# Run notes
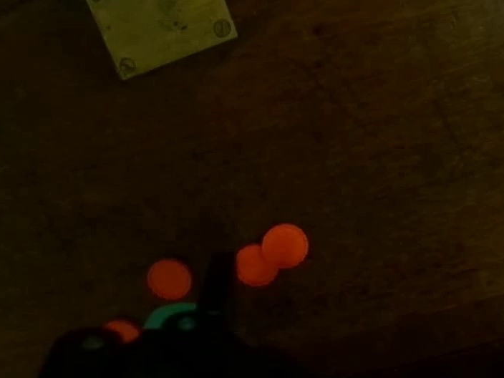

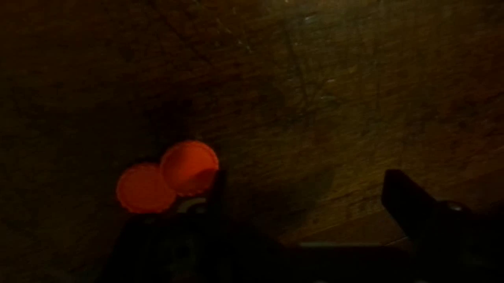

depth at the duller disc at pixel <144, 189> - 16 cm
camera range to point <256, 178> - 18 cm
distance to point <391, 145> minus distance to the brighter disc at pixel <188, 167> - 4 cm
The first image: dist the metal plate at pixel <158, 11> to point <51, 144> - 12 cm
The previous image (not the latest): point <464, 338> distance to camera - 37 cm
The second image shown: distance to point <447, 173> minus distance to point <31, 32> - 10 cm
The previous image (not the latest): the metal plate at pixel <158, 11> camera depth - 32 cm
